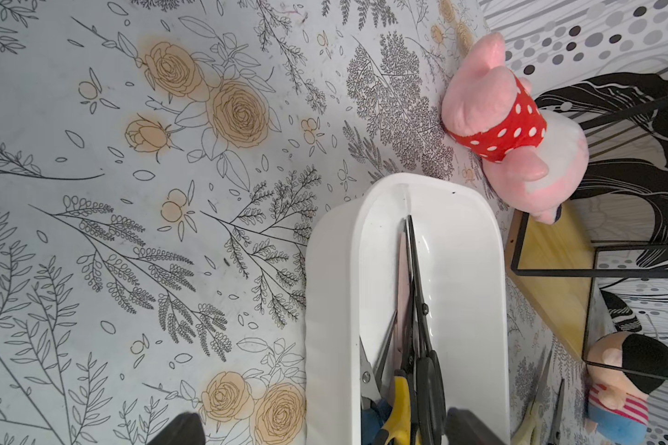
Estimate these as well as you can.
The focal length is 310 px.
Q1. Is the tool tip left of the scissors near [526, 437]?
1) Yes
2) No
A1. 1

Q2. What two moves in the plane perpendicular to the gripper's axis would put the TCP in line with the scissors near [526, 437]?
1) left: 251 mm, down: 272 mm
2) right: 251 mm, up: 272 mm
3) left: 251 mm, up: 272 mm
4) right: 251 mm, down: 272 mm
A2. 4

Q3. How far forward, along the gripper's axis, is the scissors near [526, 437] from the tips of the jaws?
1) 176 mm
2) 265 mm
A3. 1

